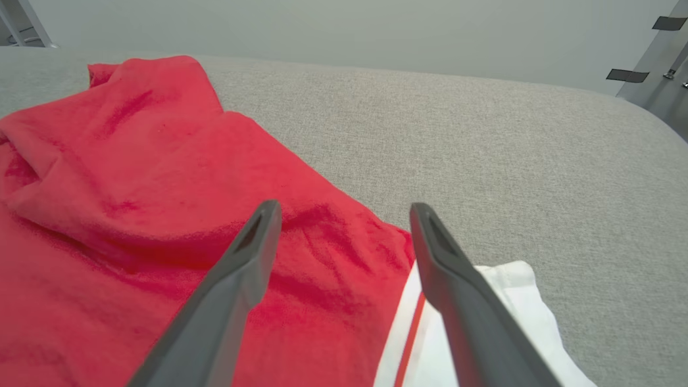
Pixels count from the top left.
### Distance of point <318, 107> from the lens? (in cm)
The z-distance from the camera to point <318, 107> is 30.5 centimeters.

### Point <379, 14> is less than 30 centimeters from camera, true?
No.

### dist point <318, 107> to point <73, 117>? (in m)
Measured point to point, point <318, 107> and point <73, 117> are 0.196 meters apart.

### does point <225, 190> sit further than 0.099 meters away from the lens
Yes.

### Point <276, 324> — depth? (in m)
The estimated depth of point <276, 324> from the camera is 0.164 meters.

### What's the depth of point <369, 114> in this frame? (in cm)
Relative to the camera, point <369, 114> sits at a depth of 30.0 centimeters.

